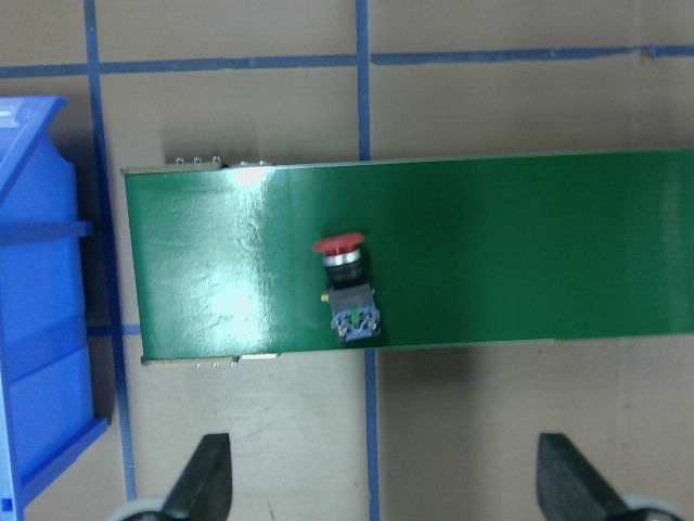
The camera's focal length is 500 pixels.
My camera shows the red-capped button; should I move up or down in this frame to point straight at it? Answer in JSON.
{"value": "up"}
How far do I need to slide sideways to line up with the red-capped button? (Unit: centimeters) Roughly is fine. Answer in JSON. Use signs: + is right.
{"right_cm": -2}
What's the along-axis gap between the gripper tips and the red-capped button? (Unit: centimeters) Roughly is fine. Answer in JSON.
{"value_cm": 23}
